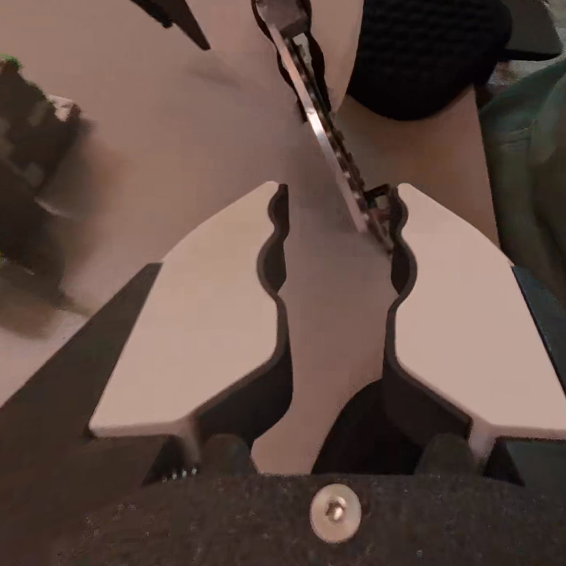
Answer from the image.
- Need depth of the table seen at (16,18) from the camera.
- Approximately 31.2cm.
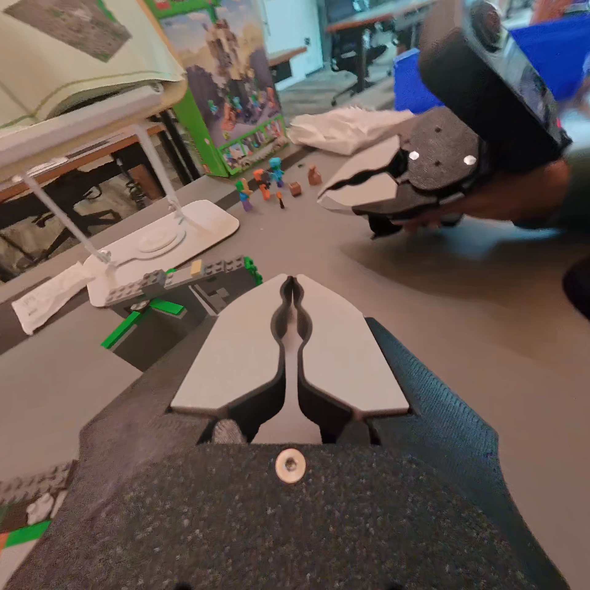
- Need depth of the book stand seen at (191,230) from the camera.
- Approximately 39.6cm.
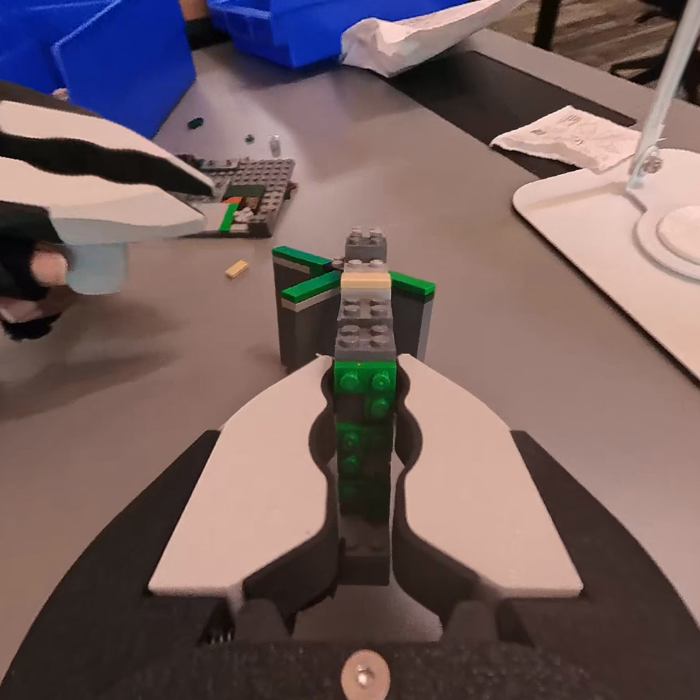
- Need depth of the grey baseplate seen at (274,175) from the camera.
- Approximately 36.6cm.
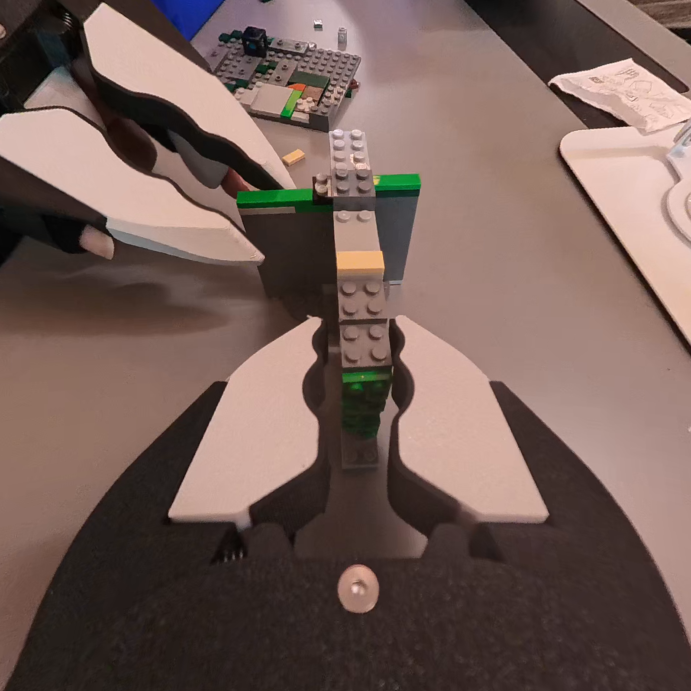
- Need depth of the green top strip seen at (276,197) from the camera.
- Approximately 14.8cm.
